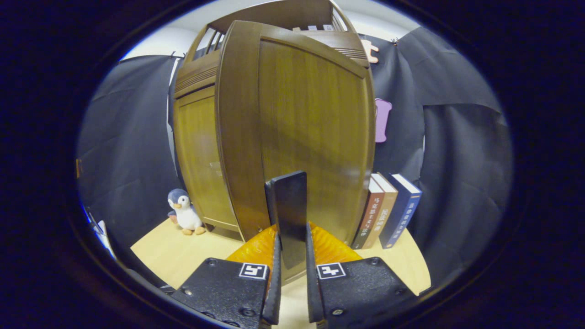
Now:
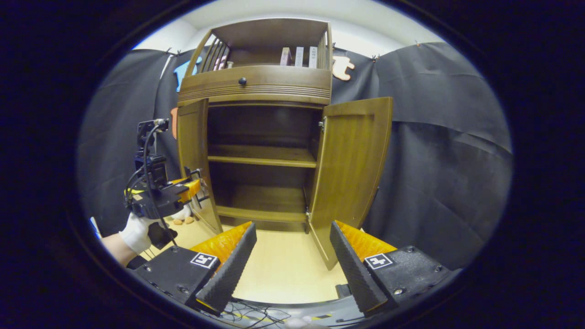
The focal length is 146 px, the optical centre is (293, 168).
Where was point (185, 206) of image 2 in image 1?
[195, 215]
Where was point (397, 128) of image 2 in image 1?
[444, 111]
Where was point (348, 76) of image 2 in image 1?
[375, 59]
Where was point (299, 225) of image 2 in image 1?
hidden
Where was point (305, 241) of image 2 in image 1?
hidden
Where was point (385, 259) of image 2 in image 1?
on the gripper
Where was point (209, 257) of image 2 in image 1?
on the gripper
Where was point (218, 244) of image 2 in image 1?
on the gripper
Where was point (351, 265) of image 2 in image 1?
on the gripper
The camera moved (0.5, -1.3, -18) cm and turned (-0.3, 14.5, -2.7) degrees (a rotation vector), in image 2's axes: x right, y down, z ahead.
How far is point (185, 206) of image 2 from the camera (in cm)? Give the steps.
Match in image 1: (195, 215)
Lens distortion: too large to triangulate
Estimated depth ≈ 55.9 cm
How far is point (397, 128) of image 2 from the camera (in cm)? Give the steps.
Match in image 1: (444, 111)
Lens distortion: too large to triangulate
Estimated depth ≈ 79.8 cm
